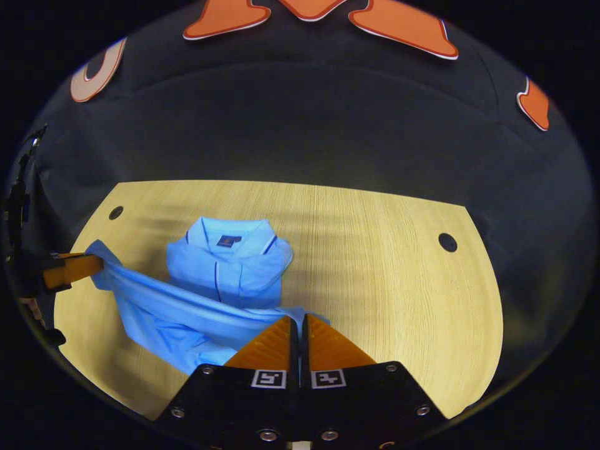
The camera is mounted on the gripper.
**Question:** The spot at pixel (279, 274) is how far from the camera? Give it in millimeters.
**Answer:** roughly 279 millimeters

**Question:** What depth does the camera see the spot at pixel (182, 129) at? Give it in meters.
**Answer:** roughly 0.307 meters

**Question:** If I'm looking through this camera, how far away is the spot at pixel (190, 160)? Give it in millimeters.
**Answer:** roughly 391 millimeters

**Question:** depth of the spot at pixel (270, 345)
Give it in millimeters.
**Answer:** roughly 93 millimeters

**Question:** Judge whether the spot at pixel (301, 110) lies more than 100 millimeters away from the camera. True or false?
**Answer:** true

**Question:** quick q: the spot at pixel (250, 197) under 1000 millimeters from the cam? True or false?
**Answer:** true

